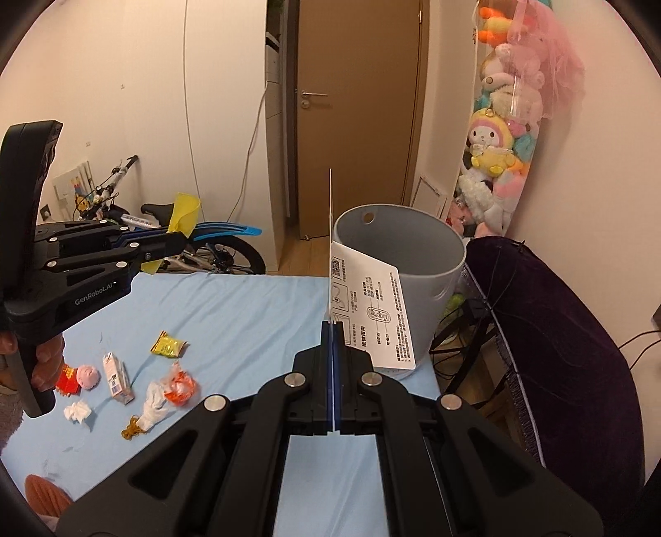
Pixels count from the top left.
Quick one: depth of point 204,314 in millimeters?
about 601 millimetres
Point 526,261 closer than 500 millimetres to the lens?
nope
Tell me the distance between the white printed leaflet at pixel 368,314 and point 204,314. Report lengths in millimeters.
about 577 millimetres
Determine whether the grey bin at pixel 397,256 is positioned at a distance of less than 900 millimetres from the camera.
yep
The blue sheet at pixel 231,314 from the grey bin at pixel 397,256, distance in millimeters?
about 428 millimetres
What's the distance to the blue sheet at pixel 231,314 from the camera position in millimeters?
about 609 millimetres
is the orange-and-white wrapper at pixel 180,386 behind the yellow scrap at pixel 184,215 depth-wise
yep
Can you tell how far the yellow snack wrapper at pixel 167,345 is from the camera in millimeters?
about 490 millimetres
